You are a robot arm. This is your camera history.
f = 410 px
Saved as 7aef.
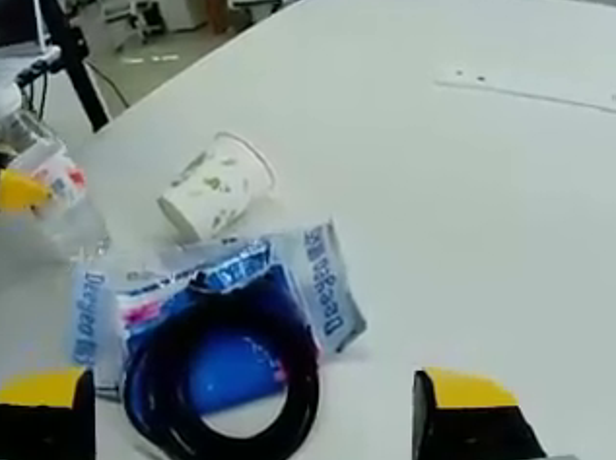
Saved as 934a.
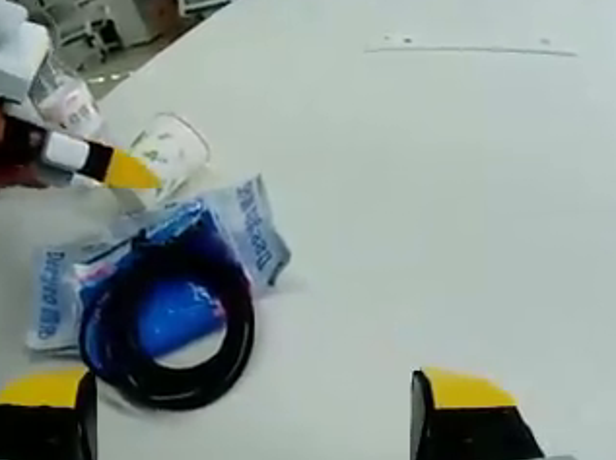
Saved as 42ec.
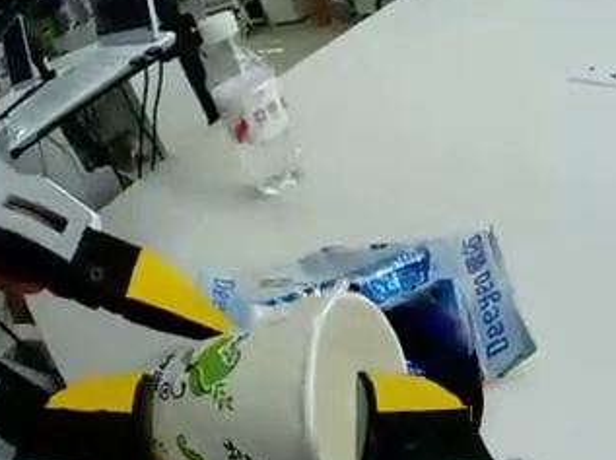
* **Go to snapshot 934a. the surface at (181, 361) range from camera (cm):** 23.7
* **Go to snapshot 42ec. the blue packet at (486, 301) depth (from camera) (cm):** 22.2
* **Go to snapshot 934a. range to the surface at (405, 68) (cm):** 45.3
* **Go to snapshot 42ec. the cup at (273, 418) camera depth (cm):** 9.0
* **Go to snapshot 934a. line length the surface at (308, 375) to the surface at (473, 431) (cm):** 15.4
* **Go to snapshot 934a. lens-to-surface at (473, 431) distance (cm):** 7.3
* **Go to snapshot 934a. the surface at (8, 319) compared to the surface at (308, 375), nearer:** surface at (308, 375)
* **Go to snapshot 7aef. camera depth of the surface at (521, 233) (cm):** 29.0
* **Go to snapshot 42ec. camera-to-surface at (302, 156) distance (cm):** 43.6
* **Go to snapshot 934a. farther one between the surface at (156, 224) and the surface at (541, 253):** surface at (156, 224)
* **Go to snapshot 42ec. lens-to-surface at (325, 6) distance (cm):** 322.6
